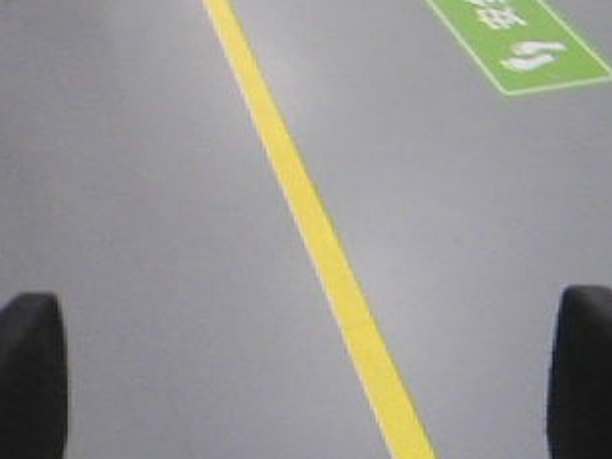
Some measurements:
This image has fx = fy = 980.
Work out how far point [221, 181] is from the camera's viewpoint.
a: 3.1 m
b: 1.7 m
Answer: b
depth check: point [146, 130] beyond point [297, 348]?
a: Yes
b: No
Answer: a
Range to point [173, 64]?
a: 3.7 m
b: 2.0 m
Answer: b
